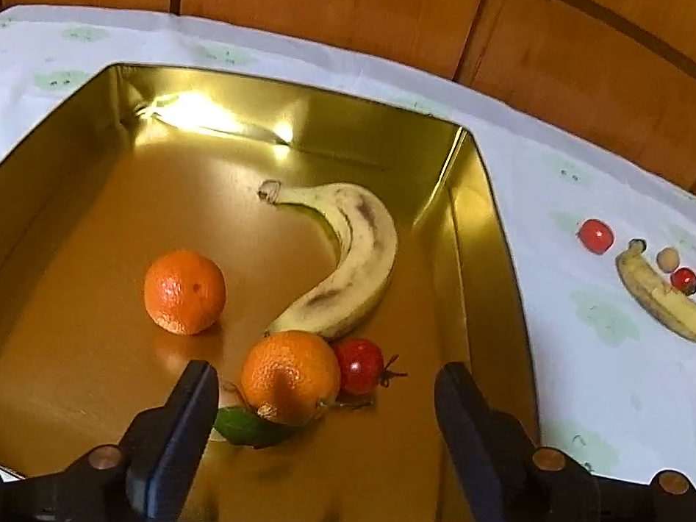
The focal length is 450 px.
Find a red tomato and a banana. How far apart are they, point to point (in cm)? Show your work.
Red tomato: at (363, 365), depth ≈ 19.5 cm
Banana: at (669, 306), depth ≈ 28.3 cm
Difference in the image plane ≈ 25.9 cm
Depth difference = 28.3 − 19.5 = 8.8 cm
Total distance = √(difference in the image plane² + depth difference²) = √(25.9² + 8.8²) = 27.4 cm
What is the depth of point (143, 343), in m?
0.206
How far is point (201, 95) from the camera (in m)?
0.314
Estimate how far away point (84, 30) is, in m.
0.441
